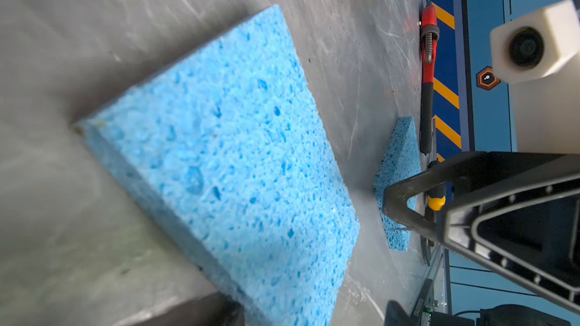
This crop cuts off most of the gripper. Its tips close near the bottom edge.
The side-to-side move that centers the gripper on the blue sponge at pixel x=211, y=143 is 29 millimeters left.
In the gripper's forward direction, the gap from the tips to the blue sponge at pixel x=211, y=143 measures 6 millimeters.
